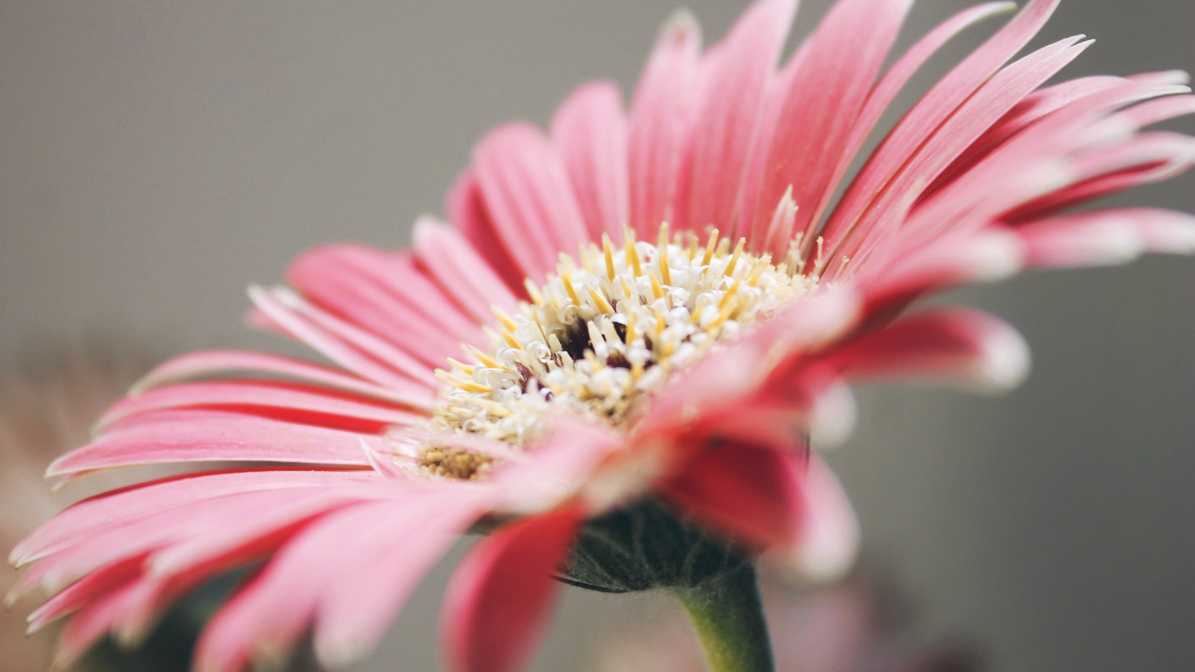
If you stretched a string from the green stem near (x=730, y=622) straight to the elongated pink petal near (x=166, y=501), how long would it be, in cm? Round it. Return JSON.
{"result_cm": 4}

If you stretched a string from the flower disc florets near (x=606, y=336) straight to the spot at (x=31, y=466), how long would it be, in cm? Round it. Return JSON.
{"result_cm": 7}

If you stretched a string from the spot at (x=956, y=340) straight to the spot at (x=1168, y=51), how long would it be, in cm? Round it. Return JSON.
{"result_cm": 8}

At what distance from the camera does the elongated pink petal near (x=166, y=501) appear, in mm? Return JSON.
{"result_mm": 79}

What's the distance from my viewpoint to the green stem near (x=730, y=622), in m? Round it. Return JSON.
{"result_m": 0.08}

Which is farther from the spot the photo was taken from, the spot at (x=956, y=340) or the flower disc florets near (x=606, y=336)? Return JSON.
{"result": "flower disc florets near (x=606, y=336)"}

